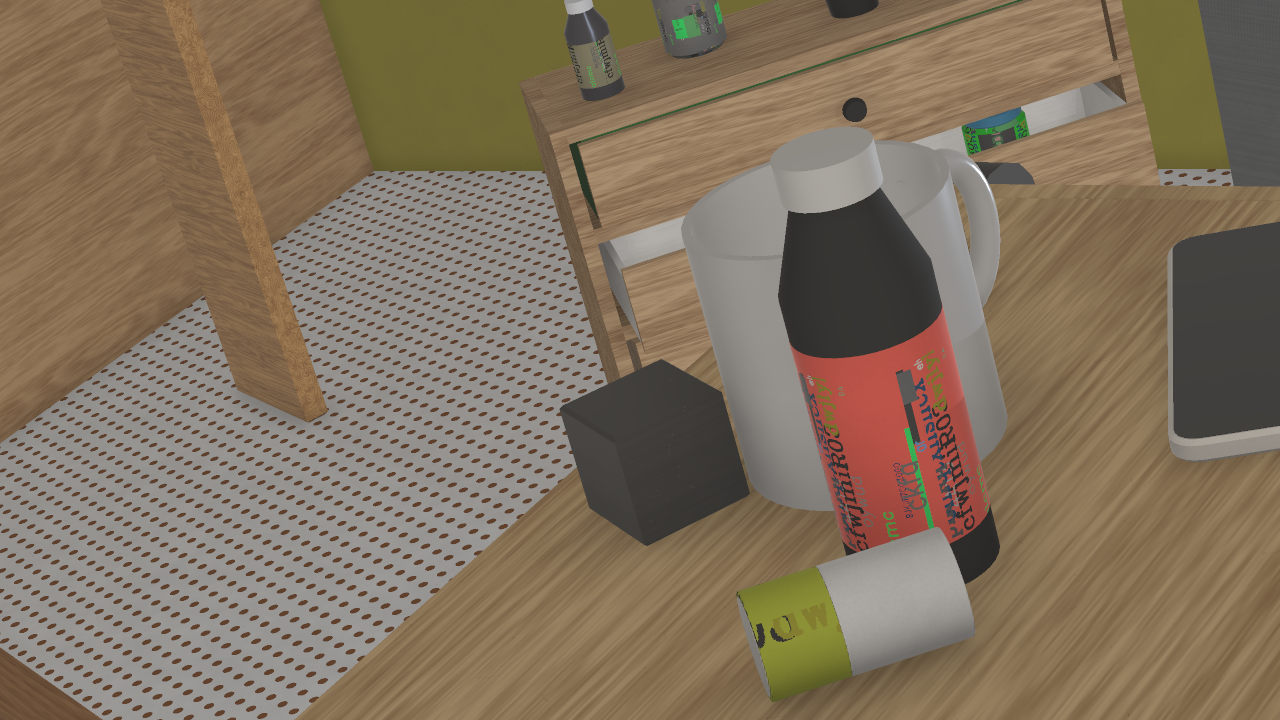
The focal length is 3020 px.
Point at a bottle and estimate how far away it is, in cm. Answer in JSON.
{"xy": [876, 356], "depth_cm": 85.8}
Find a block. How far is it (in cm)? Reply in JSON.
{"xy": [655, 451], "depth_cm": 95.7}
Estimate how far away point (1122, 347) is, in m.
1.00
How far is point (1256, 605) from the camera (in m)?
0.84
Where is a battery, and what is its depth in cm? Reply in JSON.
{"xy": [856, 613], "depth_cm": 84.3}
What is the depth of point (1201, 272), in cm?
102.2
